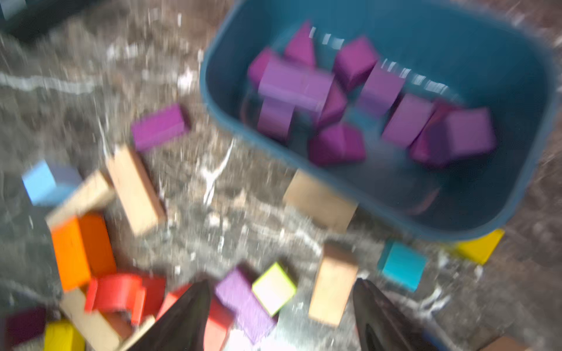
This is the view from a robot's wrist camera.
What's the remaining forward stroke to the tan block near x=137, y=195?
11.3 cm
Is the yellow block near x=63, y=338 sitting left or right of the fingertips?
left
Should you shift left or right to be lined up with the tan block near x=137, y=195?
left
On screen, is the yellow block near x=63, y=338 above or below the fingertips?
below
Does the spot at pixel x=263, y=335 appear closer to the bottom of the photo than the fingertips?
yes
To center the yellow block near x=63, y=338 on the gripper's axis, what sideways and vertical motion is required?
20.8 cm left, 12.4 cm down
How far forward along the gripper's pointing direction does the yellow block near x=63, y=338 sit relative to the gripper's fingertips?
4.2 cm
